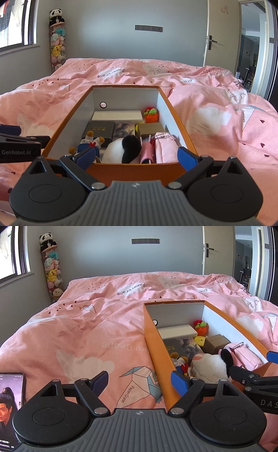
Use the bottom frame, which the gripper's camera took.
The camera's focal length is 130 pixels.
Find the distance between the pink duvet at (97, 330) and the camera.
That's 408 millimetres.

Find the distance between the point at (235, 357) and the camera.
That's 210 millimetres.

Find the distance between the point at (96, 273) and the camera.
That's 1756 millimetres.

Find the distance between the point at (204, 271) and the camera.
That's 1759 millimetres.

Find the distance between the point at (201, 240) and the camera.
That's 1469 millimetres.

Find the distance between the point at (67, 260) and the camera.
That's 1524 millimetres.

